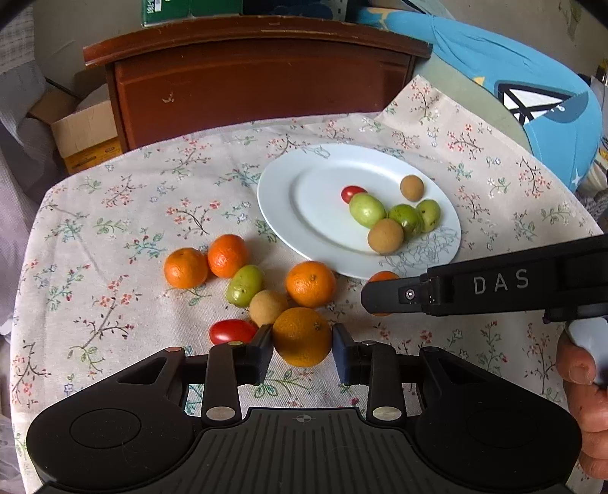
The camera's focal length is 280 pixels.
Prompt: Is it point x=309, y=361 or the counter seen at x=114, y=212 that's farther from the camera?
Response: Between point x=309, y=361 and the counter seen at x=114, y=212, the more distant from the lens is the counter seen at x=114, y=212.

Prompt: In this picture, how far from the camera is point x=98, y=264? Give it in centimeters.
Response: The distance from the camera to point x=98, y=264 is 19.9 cm.

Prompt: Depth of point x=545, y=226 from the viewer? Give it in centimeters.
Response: Measured from the camera, point x=545, y=226 is 26.6 cm away.

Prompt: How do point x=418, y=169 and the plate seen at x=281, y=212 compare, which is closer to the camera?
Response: In the comparison between point x=418, y=169 and the plate seen at x=281, y=212, the closer to the camera is the plate seen at x=281, y=212.

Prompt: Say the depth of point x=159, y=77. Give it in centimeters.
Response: The distance between the lens and point x=159, y=77 is 24.6 cm.

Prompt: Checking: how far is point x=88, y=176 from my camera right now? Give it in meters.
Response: The z-distance from the camera to point x=88, y=176 is 0.267 m.

